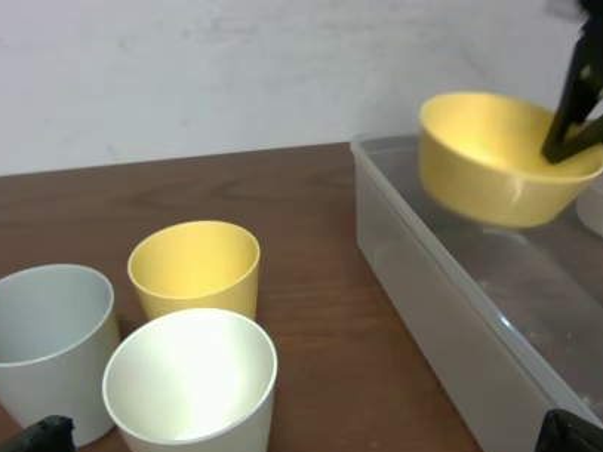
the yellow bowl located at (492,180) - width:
10.3 cm.
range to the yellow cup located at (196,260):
31.6 cm.
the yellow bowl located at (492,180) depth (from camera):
29.3 cm.
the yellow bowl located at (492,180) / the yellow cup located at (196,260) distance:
19.3 cm.
